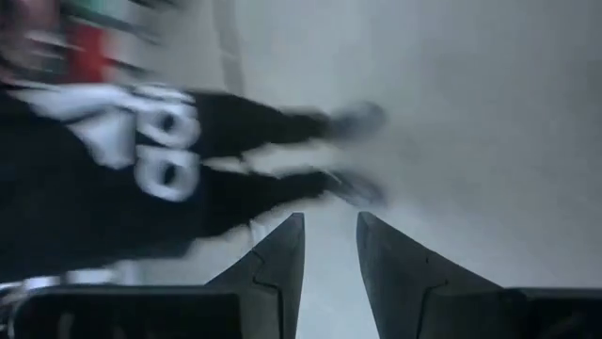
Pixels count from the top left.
Input: Let me know the depth of the spot at pixel (435,282).
Output: 6 centimeters.
Input: The spot at pixel (188,314) is how far from the camera?
Output: 4 centimeters.
Input: Work out how far the spot at pixel (393,280) is from the camera's viewpoint.
Output: 7 centimeters.
Input: camera to the spot at pixel (397,302) distance pls
Output: 7 centimeters.
